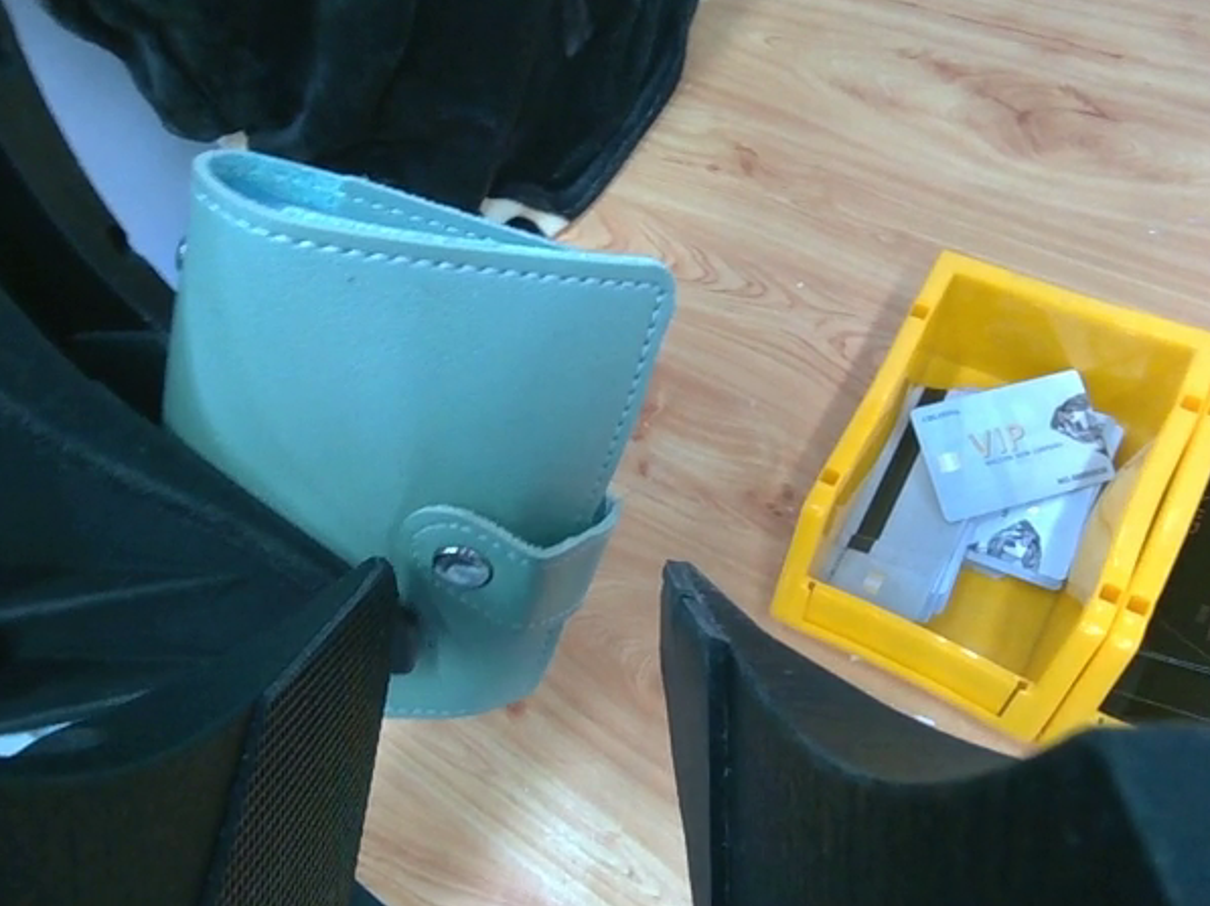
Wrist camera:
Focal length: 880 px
Measured end to end, the yellow bin near (x=998, y=329) is approximately 18.3 cm.
Of the yellow bin near (x=998, y=329) and the small metal snap near (x=461, y=566), the more remote from the camera is the yellow bin.
The 3D distance between the yellow bin near (x=998, y=329) and the small metal snap near (x=461, y=566) comes to 35.3 cm.
